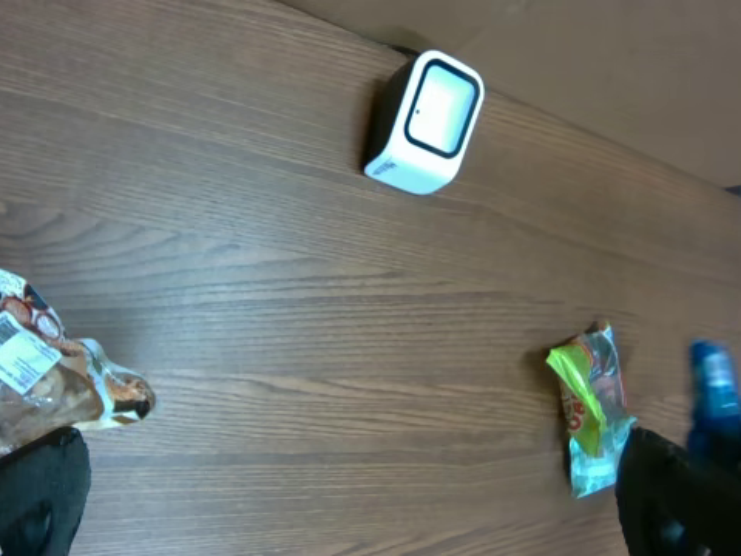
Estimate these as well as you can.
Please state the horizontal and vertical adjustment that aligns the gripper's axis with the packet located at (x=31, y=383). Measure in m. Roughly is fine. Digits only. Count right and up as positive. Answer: [-0.21, -0.13]
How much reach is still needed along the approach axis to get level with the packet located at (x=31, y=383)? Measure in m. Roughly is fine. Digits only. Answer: 0.19
